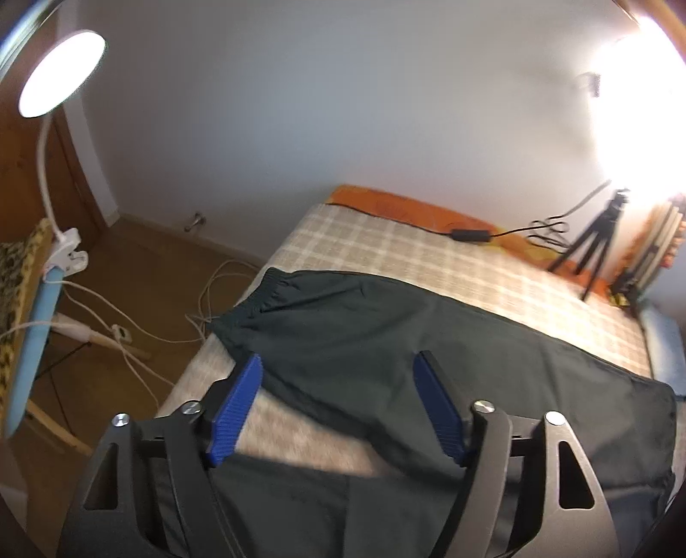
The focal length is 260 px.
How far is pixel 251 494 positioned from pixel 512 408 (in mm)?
258

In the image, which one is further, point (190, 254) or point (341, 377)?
point (190, 254)

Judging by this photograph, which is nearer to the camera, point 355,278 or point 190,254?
point 355,278

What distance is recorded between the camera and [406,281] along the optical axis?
1.049 feet

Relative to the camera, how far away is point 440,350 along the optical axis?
9.81 inches

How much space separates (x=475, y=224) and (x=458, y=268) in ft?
0.446

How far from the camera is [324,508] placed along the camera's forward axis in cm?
15.6

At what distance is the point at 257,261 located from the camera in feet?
2.635

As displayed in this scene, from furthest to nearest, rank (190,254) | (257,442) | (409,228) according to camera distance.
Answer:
(190,254) → (409,228) → (257,442)

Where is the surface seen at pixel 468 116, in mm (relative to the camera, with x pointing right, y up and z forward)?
(209, 270, 319)

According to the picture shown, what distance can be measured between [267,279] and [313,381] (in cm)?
13.4

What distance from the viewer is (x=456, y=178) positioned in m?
0.406

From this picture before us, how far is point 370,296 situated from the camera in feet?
0.956

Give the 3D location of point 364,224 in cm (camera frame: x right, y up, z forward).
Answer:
(4.1, 9.4, 40.0)

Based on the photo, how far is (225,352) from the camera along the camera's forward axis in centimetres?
25.7

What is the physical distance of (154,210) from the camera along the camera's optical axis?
83.4 cm

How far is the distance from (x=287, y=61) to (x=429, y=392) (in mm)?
530

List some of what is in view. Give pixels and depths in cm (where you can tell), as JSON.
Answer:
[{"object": "checked bed", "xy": [386, 245], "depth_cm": 37.0}, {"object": "clip lamp", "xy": [63, 75]}]
